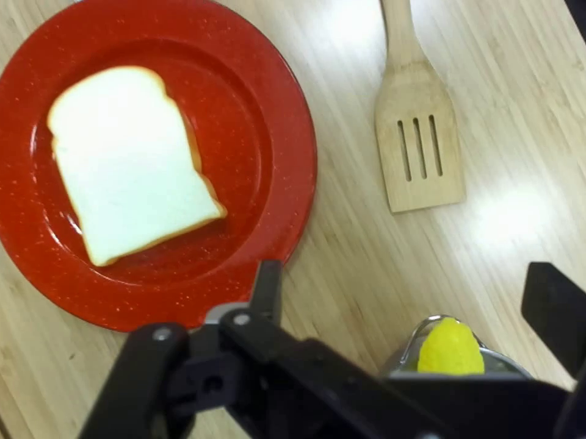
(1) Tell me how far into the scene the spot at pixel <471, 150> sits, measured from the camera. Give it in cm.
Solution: 33.3 cm.
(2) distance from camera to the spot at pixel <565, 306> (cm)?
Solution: Around 12.8 cm.
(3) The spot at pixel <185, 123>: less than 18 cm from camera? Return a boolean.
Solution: false
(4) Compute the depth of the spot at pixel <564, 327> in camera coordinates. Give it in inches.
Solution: Approximately 5.1 in.
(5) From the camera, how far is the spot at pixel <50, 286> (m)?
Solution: Its depth is about 0.361 m.
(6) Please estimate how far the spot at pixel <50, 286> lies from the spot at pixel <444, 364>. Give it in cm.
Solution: I get 29.7 cm.
